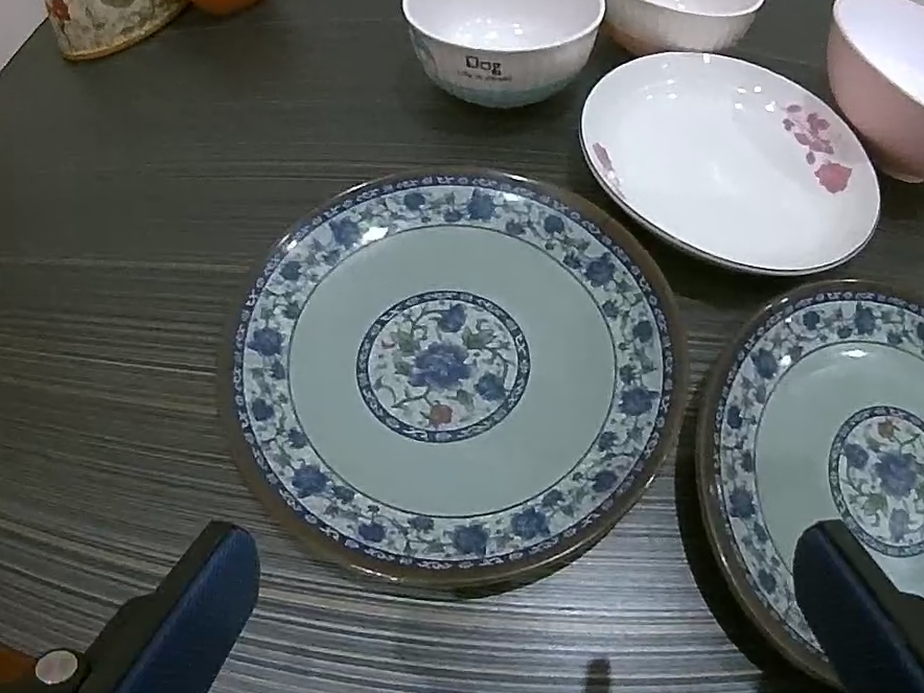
Question: Would the centre of the photo get closer to the pink bowl at pixel (887,48) if the pink bowl at pixel (887,48) were nudged slightly rightward?
Answer: No.

Question: Is it false that the pink bowl at pixel (887,48) sits left of the photo's centre?
Answer: Yes.

